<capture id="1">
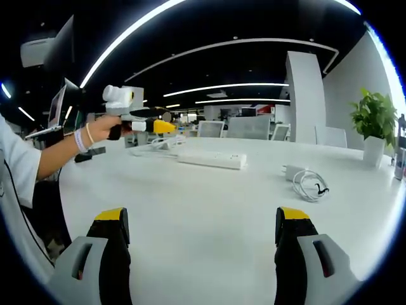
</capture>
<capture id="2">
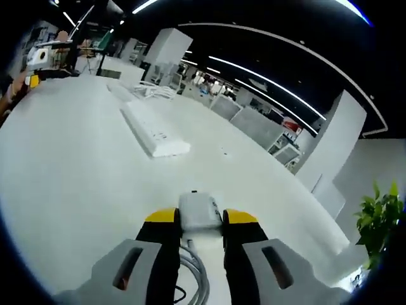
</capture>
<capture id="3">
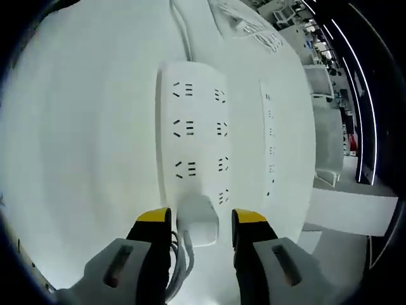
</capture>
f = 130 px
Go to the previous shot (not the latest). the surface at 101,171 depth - 0.14 m
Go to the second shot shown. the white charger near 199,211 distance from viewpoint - 0.10 m
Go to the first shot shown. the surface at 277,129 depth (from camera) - 1.53 m
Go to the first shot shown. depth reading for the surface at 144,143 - 3.74 m
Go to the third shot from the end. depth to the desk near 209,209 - 0.18 m
